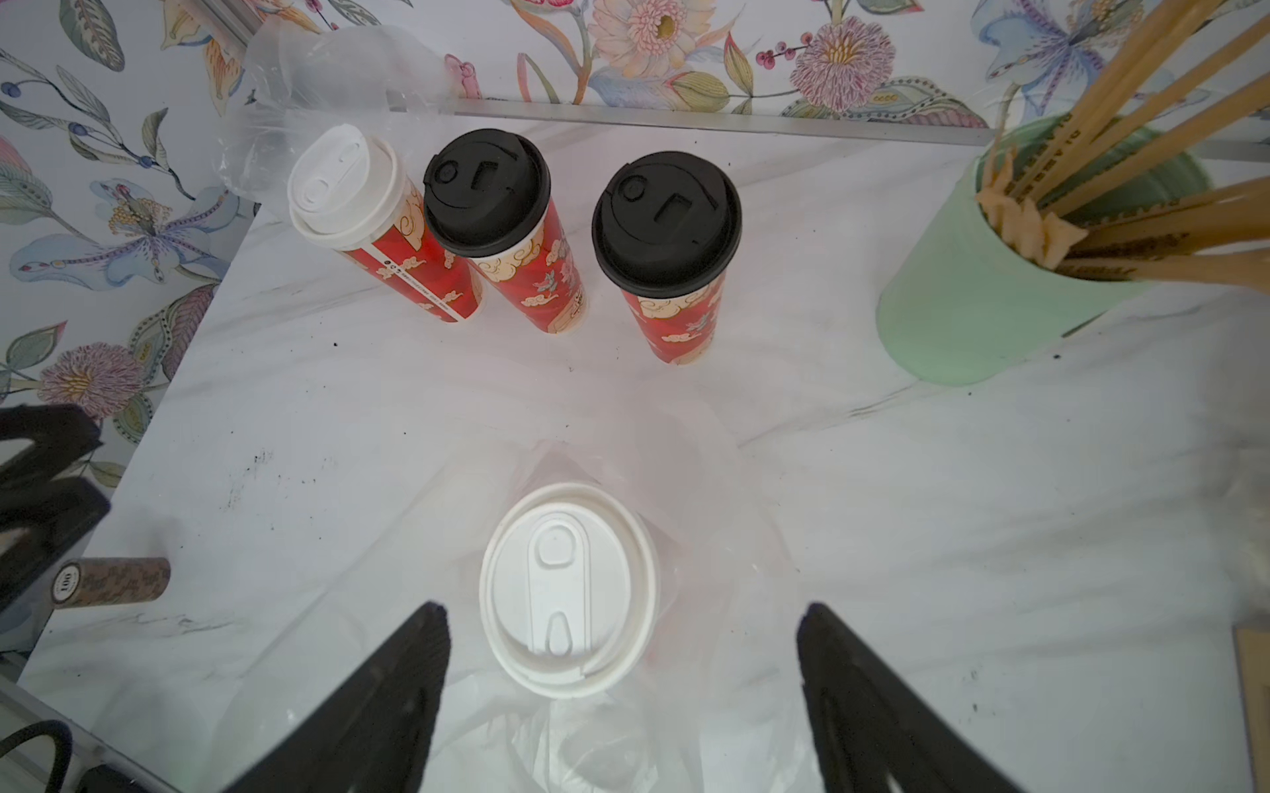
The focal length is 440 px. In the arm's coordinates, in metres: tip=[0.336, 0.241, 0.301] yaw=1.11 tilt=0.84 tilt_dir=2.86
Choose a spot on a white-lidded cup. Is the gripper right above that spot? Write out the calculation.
White-lidded cup: at (571, 560)
Going straight down, the gripper lands at: (690, 579)
Offset right in the picture ≈ -0.045 m
Offset up in the picture ≈ 0.014 m
Picture right, in the arm's axes = (cos(yaw), sin(yaw)) = (cos(1.11), sin(1.11)) = (0.445, 0.896)
Picture up, in the arm's axes = (-sin(yaw), cos(yaw)) = (-0.896, 0.445)
Move = offset right · picture right + offset up · picture up = -0.045 · (0.445, 0.896) + 0.014 · (-0.896, 0.445) = (-0.033, -0.034) m
Goal = tip + move = (0.336, 0.241) + (-0.033, -0.034) = (0.303, 0.207) m
Distance to move = √((-0.033)² + (-0.034)²) = 0.047 m
Lined up (within 0.02 m)? 0.047 ≥ 0.02, so no
